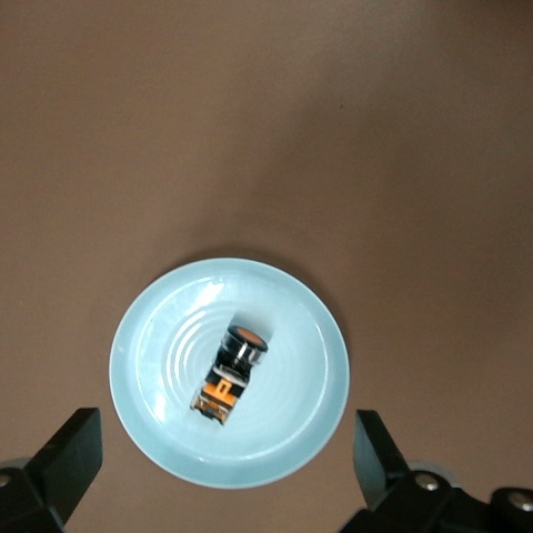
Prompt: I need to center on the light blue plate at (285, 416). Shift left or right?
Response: right

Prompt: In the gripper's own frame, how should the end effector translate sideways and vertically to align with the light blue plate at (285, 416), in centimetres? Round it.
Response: right: 3 and down: 7

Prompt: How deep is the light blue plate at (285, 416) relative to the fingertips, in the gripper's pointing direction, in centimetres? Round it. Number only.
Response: 18

